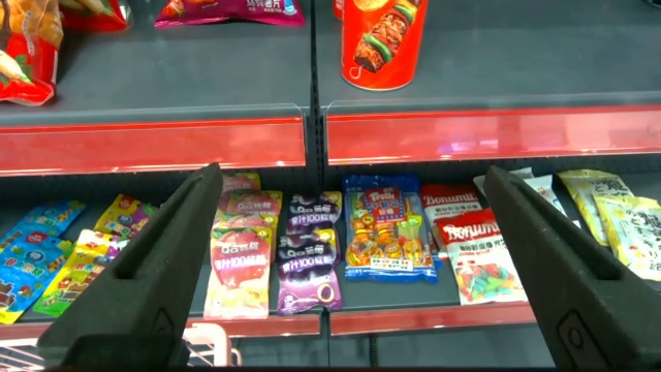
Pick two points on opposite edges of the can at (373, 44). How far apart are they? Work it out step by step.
Actual span: about 6.1 cm
Endpoints: (342, 43), (420, 46)
Span in pixels = sqrt((420 - 342)^2 + (46 - 43)^2) = 78 px
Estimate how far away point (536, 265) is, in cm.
9.6
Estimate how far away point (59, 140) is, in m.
0.261
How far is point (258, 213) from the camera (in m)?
0.666
